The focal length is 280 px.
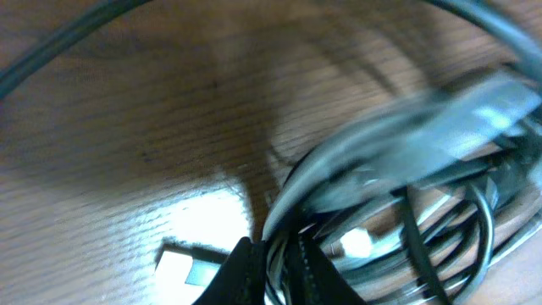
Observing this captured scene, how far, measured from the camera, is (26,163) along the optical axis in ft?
0.312

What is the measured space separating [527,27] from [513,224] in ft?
0.420

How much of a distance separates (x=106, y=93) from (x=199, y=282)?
0.298 ft

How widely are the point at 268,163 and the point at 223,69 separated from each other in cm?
4.4

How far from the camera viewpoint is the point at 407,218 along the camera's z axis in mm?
151

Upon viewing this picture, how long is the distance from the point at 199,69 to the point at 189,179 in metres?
0.044

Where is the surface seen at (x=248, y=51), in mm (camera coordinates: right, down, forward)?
(-10, -40, 109)

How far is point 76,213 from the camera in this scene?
0.104 m

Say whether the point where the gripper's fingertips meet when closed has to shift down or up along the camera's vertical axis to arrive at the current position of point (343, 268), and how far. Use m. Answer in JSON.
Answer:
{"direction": "down", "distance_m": 0.028}

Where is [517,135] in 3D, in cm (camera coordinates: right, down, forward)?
(13.7, -1.0, 15.3)

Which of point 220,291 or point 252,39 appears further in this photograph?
point 252,39

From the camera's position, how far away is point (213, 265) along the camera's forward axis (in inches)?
5.04

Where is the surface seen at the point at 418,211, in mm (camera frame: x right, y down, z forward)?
(82, 33, 154)

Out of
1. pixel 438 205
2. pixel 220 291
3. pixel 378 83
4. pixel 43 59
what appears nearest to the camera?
pixel 220 291

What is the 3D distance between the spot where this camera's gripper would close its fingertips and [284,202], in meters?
0.035

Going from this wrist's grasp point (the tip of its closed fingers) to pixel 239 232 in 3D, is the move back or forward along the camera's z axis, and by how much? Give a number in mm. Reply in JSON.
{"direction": "forward", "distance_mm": 32}

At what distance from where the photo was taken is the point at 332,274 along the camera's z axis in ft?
0.218

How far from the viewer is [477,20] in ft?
0.457

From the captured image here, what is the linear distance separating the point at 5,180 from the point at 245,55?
3.77 inches

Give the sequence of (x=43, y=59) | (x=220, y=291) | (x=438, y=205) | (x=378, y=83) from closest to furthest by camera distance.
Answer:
1. (x=220, y=291)
2. (x=43, y=59)
3. (x=378, y=83)
4. (x=438, y=205)

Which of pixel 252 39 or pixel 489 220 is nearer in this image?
pixel 252 39

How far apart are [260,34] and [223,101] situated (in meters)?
0.030

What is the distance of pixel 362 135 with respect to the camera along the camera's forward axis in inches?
5.24

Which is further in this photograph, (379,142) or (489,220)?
(489,220)

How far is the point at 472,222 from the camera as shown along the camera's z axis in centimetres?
16.7

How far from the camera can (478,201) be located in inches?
6.16

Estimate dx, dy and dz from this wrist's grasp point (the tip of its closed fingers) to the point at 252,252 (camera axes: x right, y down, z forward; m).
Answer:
(-0.005, -0.004, -0.013)
